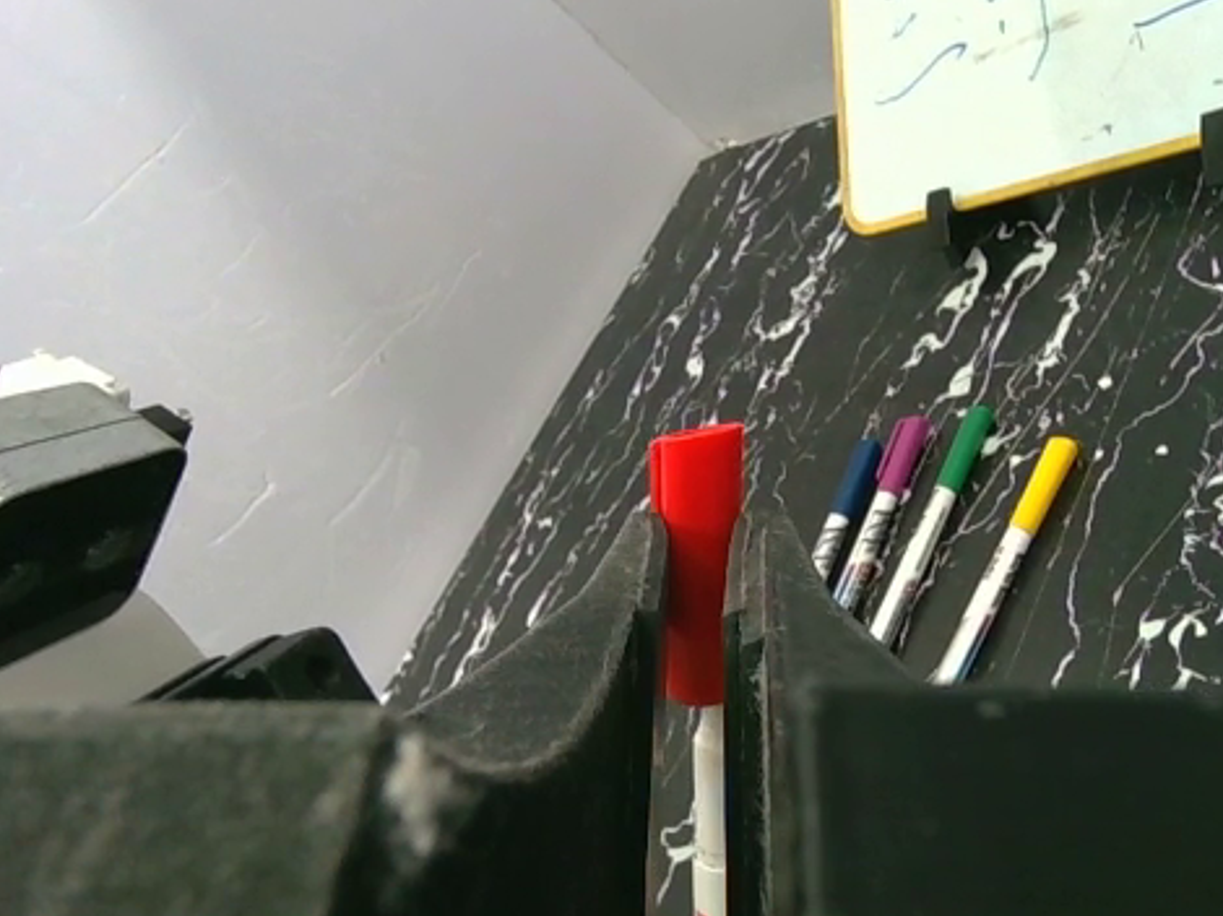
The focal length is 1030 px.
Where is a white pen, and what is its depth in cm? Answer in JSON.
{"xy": [1057, 459], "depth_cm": 40.5}
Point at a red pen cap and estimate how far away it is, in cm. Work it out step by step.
Location: (693, 461)
Edges: (696, 430), (696, 706)
Apparent size = 706 - 430 = 276 px
Physical size ≈ 4.0 cm
Depth = focal length * physical size / apparent size = 1030 * 4.0 / 276 = 14.9 cm
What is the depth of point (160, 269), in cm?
67.7
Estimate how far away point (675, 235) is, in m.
0.85
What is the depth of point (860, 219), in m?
0.57
